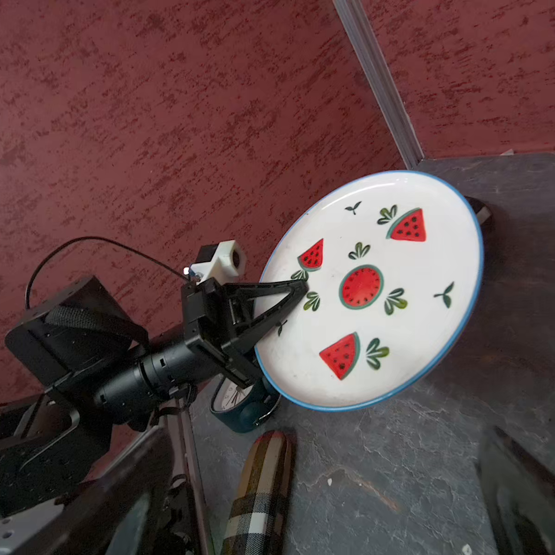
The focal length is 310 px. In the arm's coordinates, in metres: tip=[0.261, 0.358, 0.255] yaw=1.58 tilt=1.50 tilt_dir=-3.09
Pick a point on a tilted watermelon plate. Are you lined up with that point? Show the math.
Tilted watermelon plate: pixel (373, 292)
Spot straight below the gripper: below the picture
Gap right in the picture ≈ 0.007 m
Gap up in the picture ≈ 0.152 m
Picture right, in the arm's axes = (cos(yaw), sin(yaw)) = (cos(1.58), sin(1.58)) = (-0.009, 1.000)
Picture up, in the arm's axes = (-sin(yaw), cos(yaw)) = (-1.000, -0.009)
Move = gap right × picture right + gap up × picture up = 0.007 × (-0.009, 1.000) + 0.152 × (-1.000, -0.009) = (-0.152, 0.006) m
New position = tip + move = (0.261, 0.358) + (-0.152, 0.006) = (0.109, 0.364) m
Length of the move = √((-0.152)² + 0.006²) = 0.152 m
Lined up (within 0.02 m)? 0.152 ≥ 0.02, so no
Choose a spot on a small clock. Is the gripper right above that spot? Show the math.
Small clock: pixel (239, 403)
Spot straight below the gripper: below the picture
Gap right in the picture ≈ -0.242 m
Gap up in the picture ≈ 0.222 m
Picture right, in the arm's axes = (cos(yaw), sin(yaw)) = (cos(1.58), sin(1.58)) = (-0.009, 1.000)
Picture up, in the arm's axes = (-sin(yaw), cos(yaw)) = (-1.000, -0.009)
Move = gap right × picture right + gap up × picture up = -0.242 × (-0.009, 1.000) + 0.222 × (-1.000, -0.009) = (-0.220, -0.244) m
New position = tip + move = (0.261, 0.358) + (-0.220, -0.244) = (0.041, 0.114) m
Length of the move = √((-0.220)² + (-0.244)²) = 0.329 m
Lined up (within 0.02 m)? 0.329 ≥ 0.02, so no
